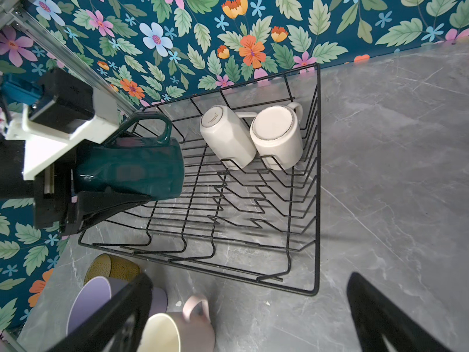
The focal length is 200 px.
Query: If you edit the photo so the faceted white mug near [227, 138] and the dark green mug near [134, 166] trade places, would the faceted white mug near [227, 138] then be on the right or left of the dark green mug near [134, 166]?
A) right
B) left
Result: B) left
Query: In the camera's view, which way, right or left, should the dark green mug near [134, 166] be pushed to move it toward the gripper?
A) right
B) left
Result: A) right
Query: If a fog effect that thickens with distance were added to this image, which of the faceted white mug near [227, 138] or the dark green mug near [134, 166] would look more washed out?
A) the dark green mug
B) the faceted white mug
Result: B) the faceted white mug
